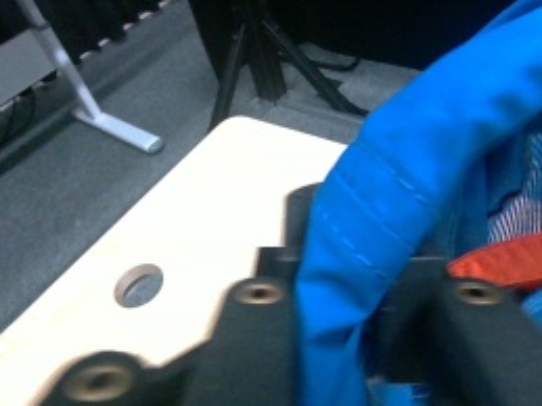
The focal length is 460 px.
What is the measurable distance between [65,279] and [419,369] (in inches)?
17.89

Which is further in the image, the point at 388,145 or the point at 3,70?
the point at 3,70

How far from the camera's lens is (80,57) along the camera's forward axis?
7.148ft

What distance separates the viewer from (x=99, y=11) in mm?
2159

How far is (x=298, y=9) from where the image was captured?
1.55m

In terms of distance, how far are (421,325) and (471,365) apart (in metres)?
0.02

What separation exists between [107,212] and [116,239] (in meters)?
1.02

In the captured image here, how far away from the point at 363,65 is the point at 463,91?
1615mm

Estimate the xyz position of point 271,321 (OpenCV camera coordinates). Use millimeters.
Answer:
(0, 18, 70)

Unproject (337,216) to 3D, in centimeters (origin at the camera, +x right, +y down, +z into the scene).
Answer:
(1.2, 0.2, 8.1)

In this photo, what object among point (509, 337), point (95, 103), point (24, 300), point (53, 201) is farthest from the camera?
point (95, 103)

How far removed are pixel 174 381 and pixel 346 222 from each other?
0.04 m

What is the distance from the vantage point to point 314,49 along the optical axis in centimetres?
167.9

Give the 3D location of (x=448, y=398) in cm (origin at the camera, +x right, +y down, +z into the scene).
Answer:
(2.7, 2.9, 6.6)

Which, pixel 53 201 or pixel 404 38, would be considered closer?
pixel 404 38

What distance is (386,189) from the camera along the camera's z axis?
0.08 meters

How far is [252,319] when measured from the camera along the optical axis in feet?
0.23

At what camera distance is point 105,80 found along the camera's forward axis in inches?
80.24

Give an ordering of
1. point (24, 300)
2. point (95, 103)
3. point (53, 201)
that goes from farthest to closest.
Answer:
1. point (95, 103)
2. point (53, 201)
3. point (24, 300)

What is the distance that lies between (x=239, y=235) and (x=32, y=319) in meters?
0.21

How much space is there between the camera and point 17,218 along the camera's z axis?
1.52 m

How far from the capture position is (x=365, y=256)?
7.9cm

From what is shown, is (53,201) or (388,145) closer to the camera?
(388,145)
